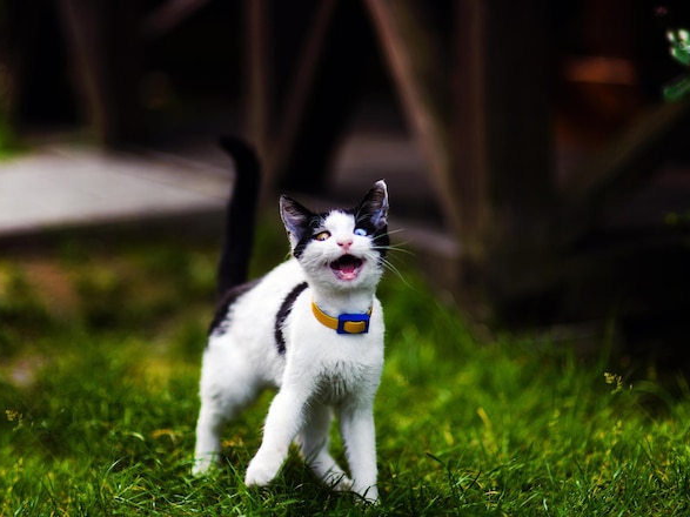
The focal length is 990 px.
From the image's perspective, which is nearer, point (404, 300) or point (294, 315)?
point (294, 315)

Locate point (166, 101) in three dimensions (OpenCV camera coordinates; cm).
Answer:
(-163, -143, 903)

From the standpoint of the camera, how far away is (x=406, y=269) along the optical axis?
4098mm

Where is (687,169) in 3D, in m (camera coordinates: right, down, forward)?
(1.98, -0.51, 5.72)

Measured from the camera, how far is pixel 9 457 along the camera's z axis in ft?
8.65

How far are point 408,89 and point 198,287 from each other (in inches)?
51.4

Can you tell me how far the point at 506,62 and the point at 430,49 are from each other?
35 cm

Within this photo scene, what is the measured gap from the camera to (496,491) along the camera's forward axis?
2.19 meters

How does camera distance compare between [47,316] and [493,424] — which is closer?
[493,424]

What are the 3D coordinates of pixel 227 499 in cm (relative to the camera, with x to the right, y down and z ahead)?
(-25, 50, 206)

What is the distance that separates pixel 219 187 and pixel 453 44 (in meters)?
2.22

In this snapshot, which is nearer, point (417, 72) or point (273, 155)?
point (417, 72)

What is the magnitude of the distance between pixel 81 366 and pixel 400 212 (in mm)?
2071

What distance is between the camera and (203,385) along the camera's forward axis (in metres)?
2.30

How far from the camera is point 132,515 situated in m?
2.06

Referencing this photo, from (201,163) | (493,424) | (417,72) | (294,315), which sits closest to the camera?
(294,315)

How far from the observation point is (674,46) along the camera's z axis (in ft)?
7.94

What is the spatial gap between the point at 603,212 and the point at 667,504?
1.90m

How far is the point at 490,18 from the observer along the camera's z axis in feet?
11.5

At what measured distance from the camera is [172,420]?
8.70 ft

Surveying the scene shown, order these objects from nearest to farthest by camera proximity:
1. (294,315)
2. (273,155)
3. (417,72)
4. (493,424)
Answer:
(294,315) < (493,424) < (417,72) < (273,155)

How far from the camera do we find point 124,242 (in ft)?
16.1

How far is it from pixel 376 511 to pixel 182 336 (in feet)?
6.50
